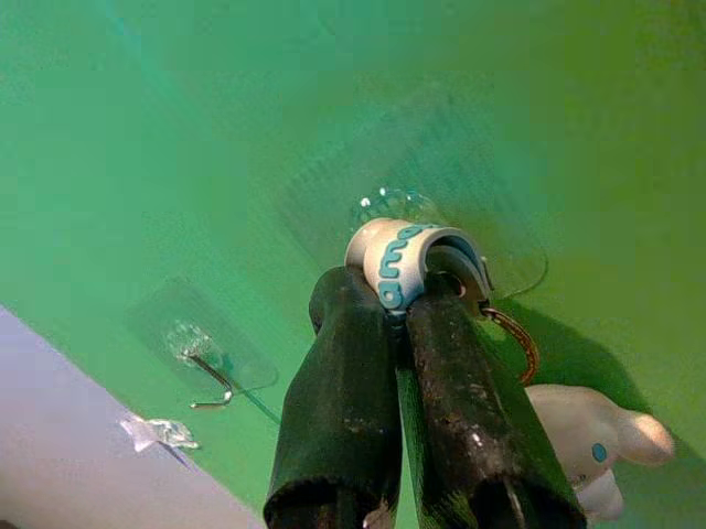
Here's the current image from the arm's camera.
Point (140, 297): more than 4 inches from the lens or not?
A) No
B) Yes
B
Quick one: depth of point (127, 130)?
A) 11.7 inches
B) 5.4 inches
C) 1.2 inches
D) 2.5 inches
B
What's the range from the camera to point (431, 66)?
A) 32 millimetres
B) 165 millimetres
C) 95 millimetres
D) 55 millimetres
C
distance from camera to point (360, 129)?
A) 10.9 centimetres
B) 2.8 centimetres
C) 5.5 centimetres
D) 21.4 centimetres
A
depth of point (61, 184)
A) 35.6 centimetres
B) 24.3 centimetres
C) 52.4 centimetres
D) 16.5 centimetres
D
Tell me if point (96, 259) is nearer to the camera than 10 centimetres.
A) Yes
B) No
B
